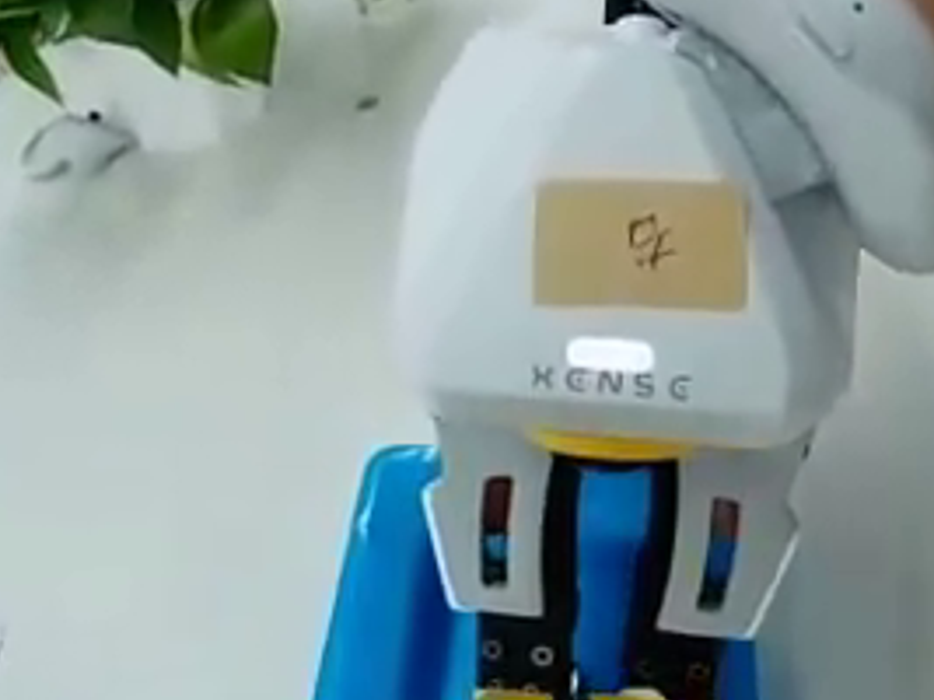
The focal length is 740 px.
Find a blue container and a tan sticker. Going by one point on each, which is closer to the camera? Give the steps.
Blue container: pixel (400, 649), depth ~ 23.2 cm
Tan sticker: pixel (617, 239), depth ~ 8.8 cm
Comparison: 8.8 < 23.2
Closer to the camera: tan sticker
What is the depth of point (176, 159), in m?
0.501
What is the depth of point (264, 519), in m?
0.283
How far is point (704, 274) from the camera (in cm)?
8.7
